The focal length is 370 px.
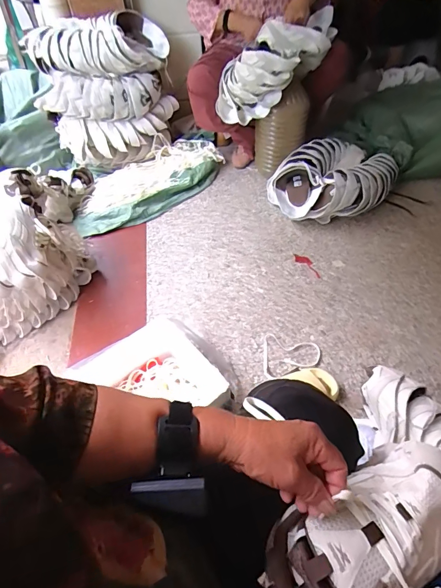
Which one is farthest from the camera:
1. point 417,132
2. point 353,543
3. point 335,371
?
point 417,132

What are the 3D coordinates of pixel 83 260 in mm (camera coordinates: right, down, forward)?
(-463, -114, 1234)

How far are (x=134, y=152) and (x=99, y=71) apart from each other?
321 mm

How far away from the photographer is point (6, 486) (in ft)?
0.648

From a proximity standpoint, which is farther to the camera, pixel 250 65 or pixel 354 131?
pixel 354 131

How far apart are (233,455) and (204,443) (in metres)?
0.029

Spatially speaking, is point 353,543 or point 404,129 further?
point 404,129

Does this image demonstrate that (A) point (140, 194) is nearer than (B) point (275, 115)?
No

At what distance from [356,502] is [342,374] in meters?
0.604

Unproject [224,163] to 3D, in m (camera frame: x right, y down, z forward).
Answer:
(0.019, -0.566, 1.580)

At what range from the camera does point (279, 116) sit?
128.4cm

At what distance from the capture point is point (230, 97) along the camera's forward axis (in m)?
1.299

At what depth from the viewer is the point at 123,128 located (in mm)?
1501

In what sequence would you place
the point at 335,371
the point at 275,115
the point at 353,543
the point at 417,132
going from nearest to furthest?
1. the point at 353,543
2. the point at 335,371
3. the point at 275,115
4. the point at 417,132

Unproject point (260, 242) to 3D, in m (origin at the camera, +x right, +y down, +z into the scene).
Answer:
(0.140, -0.178, 1.275)

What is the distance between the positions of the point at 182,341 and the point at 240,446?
616 mm

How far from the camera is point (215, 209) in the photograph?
1398 millimetres

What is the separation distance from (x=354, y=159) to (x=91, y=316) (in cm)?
108.5

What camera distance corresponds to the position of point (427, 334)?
99.4 centimetres

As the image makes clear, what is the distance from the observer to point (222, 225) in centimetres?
134.2

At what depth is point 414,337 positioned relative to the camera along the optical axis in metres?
0.990

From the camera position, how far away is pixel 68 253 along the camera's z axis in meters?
1.071

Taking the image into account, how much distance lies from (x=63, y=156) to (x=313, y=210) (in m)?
1.178
